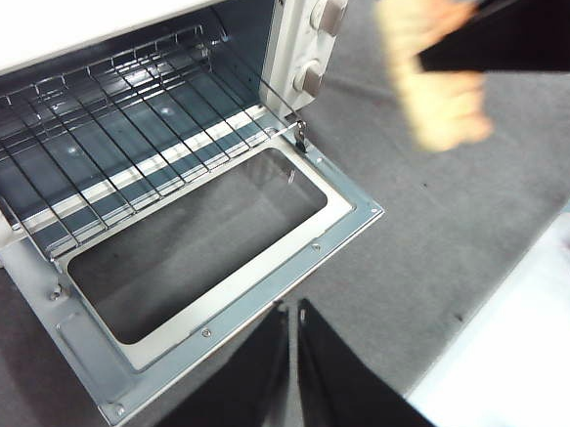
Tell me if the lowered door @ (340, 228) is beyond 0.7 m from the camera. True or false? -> False.
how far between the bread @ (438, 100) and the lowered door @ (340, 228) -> My estimate is 0.195 m.
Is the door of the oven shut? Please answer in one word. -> No
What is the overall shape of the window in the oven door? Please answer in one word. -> Rectangular
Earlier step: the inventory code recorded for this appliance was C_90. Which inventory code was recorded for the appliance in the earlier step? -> The recorded inventory code was C_90.
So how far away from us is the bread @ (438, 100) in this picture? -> Looks like 0.235 m.
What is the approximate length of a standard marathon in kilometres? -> About 42 kilometres
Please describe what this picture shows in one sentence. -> A small pale oven stands on a grey surface with its door open and a wire rack visible, while a blurry, pale yellow piece that resembles bread is held by a dark gripper near the upper right.
